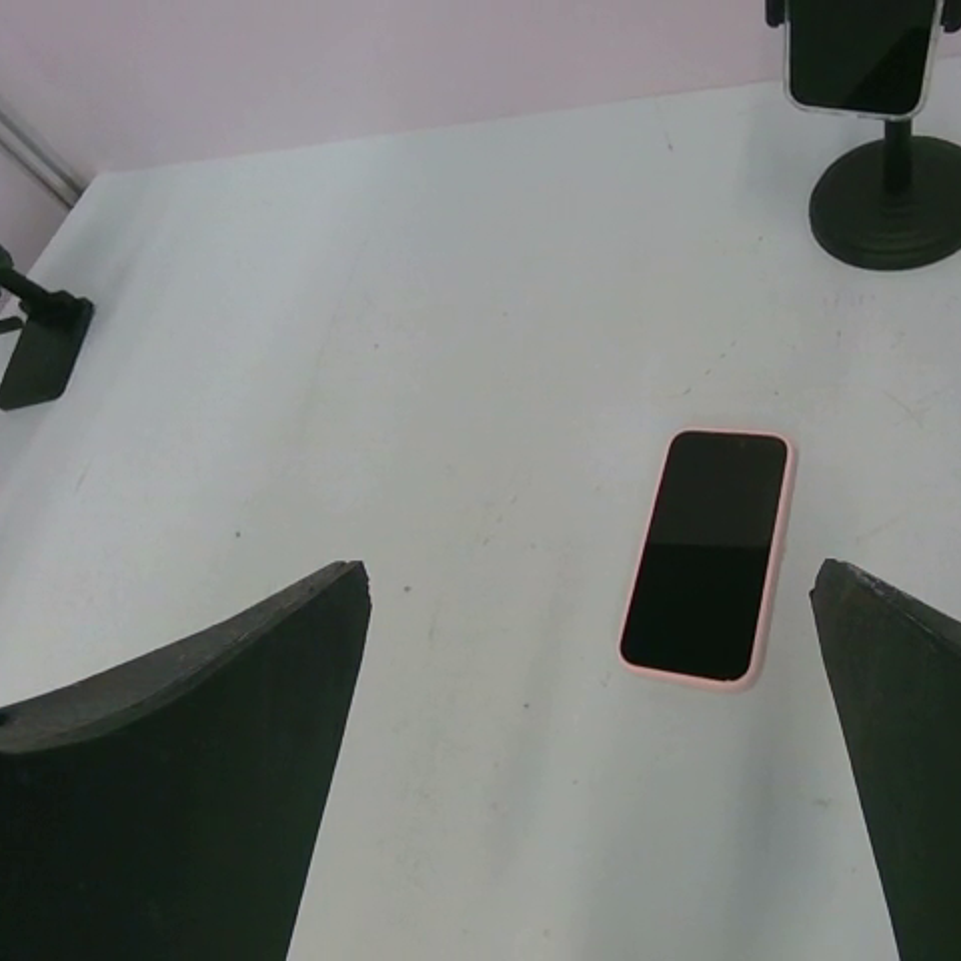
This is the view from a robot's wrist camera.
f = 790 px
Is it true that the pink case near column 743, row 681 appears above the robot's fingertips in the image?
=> No
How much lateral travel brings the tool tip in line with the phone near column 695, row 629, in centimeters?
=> 5.3 centimeters right
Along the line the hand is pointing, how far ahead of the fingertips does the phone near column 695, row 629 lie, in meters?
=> 0.118 meters
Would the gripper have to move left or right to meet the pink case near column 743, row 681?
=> Right
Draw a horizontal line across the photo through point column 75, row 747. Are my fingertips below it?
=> No
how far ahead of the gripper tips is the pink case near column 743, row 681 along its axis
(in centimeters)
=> 8.9 centimeters
